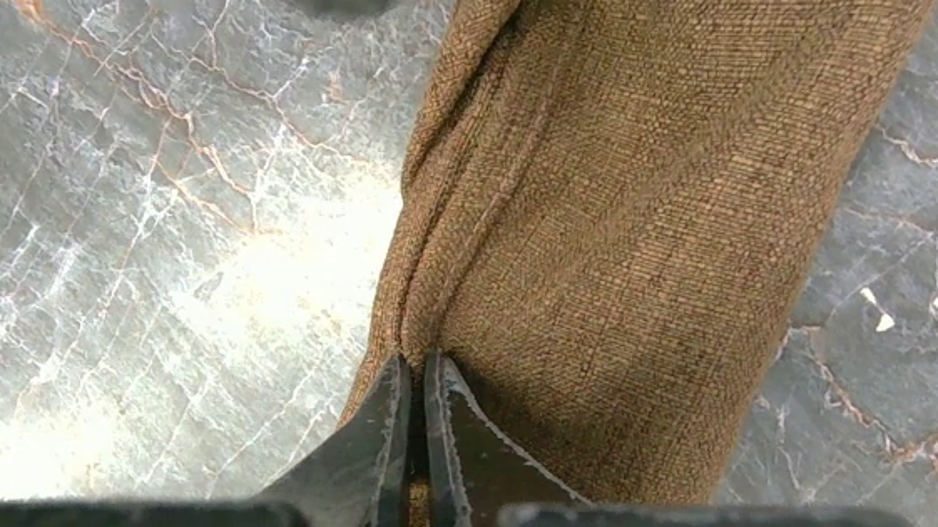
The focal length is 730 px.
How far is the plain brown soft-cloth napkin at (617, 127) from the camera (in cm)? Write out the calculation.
Real span ≈ 8.0 cm
Edge pixels: (440, 56), (830, 214)
Span in pixels = √((830 - 440)² + (214 - 56)²) = 421 px
Depth = focal length · real span / span in pixels = 730 · 8.0 / 421 = 13.9 cm
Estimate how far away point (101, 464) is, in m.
0.181
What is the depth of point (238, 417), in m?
0.172
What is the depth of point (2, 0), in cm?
18.3
